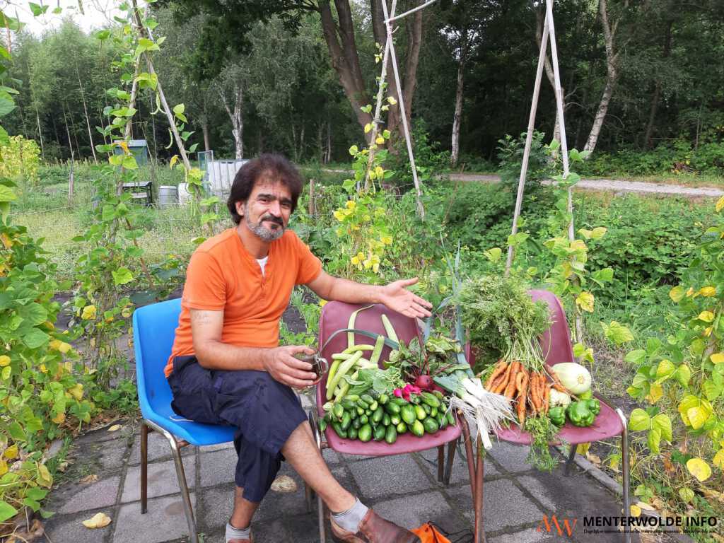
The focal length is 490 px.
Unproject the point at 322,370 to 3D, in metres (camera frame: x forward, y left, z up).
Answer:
(2.04, 0.16, -0.41)

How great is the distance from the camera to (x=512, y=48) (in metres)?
19.2

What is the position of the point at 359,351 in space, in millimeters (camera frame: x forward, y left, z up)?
(2133, 11, -349)

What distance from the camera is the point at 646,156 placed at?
14828 mm

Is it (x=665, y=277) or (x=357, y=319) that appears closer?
(x=357, y=319)

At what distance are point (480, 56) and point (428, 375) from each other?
66.3 feet

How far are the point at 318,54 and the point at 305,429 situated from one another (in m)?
22.9

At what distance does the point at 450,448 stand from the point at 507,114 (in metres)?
20.6

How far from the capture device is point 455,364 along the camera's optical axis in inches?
81.8

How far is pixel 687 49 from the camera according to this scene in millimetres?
14531

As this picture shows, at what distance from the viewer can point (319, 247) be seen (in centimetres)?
595

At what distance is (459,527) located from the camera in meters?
2.10

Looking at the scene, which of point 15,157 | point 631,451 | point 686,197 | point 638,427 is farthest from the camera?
point 15,157

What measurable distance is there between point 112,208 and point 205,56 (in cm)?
1047

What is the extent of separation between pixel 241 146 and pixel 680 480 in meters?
26.6

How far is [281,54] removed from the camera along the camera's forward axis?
2145cm

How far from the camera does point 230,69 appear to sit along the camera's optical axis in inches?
857

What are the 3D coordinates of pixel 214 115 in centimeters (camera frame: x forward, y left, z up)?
(2992, 901, 952)

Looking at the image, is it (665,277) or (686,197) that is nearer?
(665,277)

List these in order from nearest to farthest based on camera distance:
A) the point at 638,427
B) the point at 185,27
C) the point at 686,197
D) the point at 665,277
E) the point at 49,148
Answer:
the point at 638,427 < the point at 665,277 < the point at 686,197 < the point at 185,27 < the point at 49,148

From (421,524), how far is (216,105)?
90.2 feet

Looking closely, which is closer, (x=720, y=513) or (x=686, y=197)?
(x=720, y=513)

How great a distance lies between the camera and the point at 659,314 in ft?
14.4
